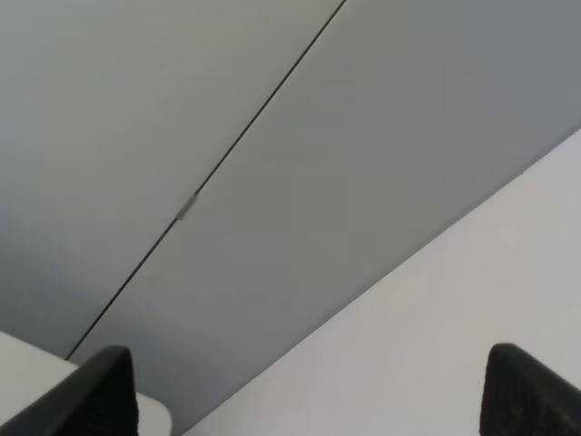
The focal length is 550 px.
> What is the Euclidean distance between the table near <454, 337> and the spot at <227, 149>? [mm] Just the number.
336
> What is the Euclidean distance between the spot at <240, 54> and the spot at <223, 53>? [mm] Just the number.
18
> What is the Euclidean distance between the spot at <182, 357> and the spot at <23, 80>? [mm] Just the number.
458
> What is the Euclidean distance between the spot at <392, 40> and the spot at <546, 183>? [mm] Just the number.
235
